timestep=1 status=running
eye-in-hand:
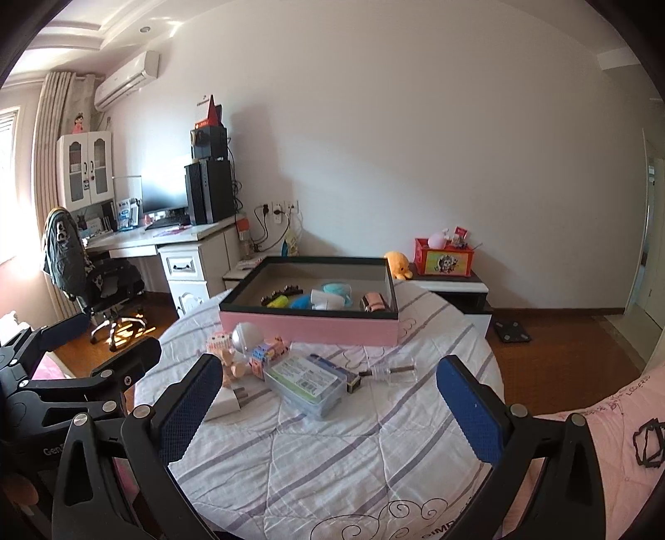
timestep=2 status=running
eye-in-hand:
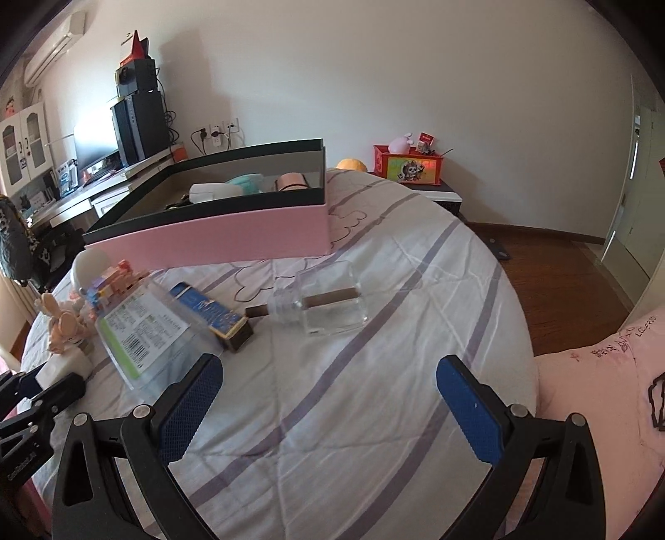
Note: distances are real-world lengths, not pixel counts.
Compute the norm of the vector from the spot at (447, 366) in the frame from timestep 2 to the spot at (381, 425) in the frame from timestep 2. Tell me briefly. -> Straight line: 4.1 centimeters.
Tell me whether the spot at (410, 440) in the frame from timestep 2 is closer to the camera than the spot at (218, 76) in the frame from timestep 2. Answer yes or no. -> yes
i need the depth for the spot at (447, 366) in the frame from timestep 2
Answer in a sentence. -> It's roughly 9.6 centimeters from the lens.
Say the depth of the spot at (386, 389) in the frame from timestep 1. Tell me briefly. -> Somewhere near 28.5 centimeters.
